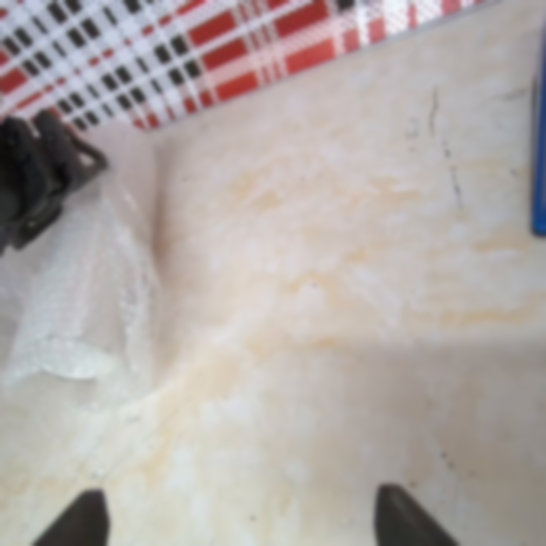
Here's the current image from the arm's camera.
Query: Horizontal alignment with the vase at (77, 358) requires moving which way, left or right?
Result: left
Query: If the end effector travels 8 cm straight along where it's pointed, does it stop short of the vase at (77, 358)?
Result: yes
